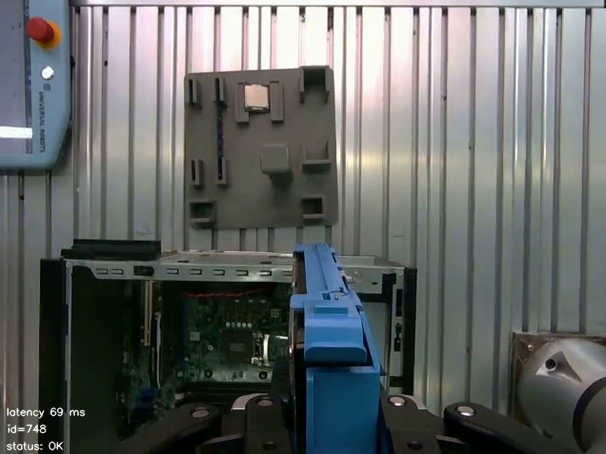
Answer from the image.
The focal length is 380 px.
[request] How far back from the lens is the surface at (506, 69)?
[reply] approximately 0.532 metres
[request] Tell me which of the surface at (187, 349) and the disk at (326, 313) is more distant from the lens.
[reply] the surface at (187, 349)
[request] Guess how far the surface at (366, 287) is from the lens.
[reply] approximately 0.357 metres
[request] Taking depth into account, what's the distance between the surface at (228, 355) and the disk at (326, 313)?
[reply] approximately 0.425 metres
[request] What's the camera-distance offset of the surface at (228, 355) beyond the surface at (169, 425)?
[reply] approximately 0.407 metres
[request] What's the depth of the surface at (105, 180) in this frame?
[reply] approximately 0.533 metres
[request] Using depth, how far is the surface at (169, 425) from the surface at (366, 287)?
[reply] approximately 0.273 metres
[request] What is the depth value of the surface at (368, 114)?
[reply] approximately 0.533 metres
